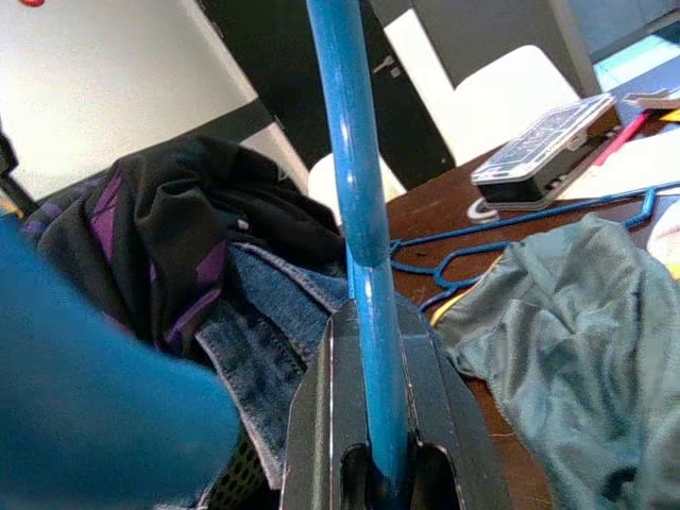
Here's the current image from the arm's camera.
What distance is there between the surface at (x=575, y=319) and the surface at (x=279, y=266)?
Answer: 6.4 inches
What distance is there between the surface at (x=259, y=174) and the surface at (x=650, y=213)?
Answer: 11.3 inches
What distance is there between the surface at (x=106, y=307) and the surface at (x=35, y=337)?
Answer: 6.8 inches
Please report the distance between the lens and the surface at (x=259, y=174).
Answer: 12.2 inches
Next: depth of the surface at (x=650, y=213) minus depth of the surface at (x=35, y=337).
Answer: 9.6 inches
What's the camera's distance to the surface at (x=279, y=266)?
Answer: 9.7 inches
